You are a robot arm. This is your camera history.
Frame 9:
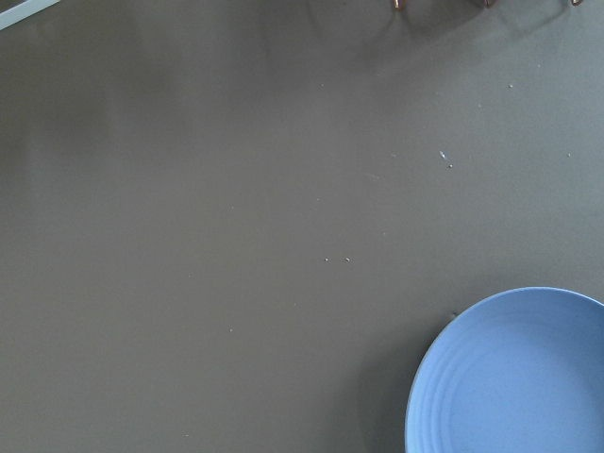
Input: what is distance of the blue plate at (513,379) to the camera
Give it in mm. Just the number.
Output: 363
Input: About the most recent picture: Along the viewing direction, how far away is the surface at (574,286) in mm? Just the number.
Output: 382
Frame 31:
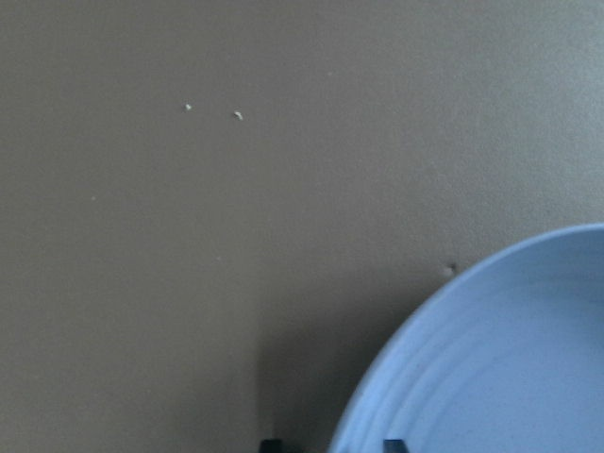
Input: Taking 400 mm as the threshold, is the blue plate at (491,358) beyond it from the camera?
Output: no
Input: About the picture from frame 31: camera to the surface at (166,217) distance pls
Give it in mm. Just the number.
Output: 156
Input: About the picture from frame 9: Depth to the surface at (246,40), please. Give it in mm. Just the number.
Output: 387
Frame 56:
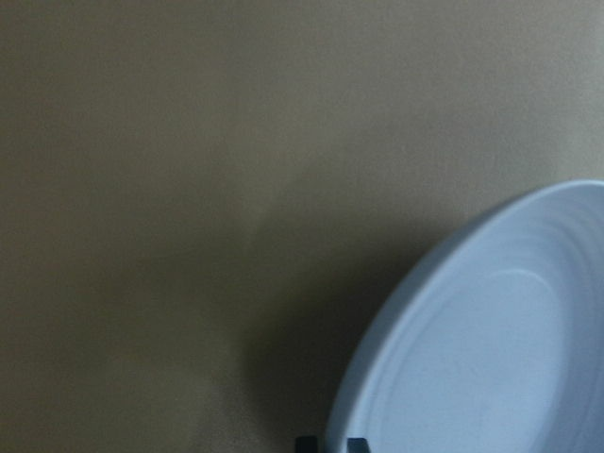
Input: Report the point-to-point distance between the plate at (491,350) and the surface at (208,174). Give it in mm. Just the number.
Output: 163
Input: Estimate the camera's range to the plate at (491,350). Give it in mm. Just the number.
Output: 221
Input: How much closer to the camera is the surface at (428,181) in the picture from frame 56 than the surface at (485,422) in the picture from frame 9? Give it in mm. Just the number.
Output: 144
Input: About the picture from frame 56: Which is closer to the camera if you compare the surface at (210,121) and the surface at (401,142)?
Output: surface at (210,121)
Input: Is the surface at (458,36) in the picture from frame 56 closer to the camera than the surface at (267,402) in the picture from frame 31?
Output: no
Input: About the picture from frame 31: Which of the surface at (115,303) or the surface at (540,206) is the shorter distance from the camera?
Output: surface at (115,303)
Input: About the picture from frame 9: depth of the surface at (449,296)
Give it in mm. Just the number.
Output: 370
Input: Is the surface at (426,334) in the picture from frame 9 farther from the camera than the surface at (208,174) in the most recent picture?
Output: yes
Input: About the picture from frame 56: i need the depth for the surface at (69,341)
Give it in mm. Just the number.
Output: 160
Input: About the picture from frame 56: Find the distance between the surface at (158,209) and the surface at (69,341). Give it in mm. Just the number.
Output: 57
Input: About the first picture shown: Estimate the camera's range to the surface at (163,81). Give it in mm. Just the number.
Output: 375
